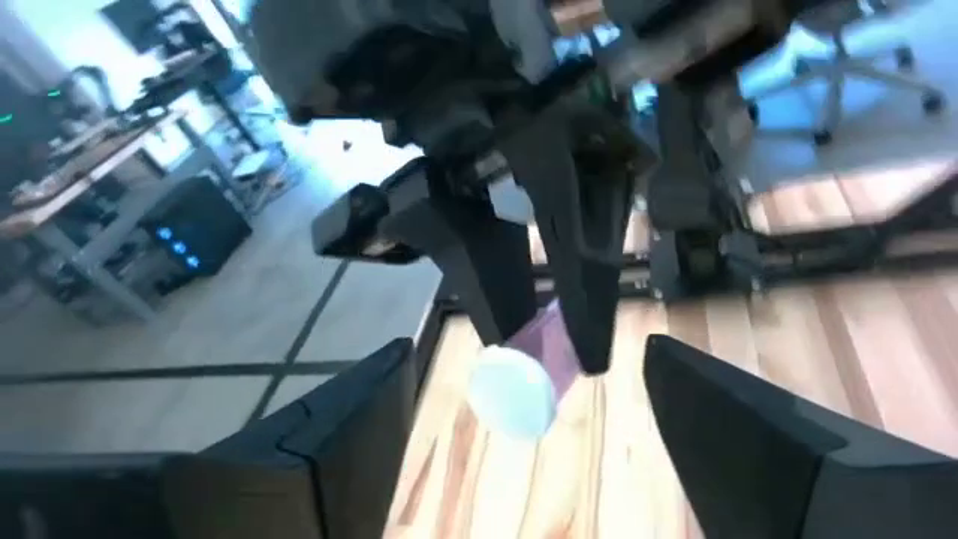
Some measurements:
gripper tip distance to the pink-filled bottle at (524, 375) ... 2 centimeters
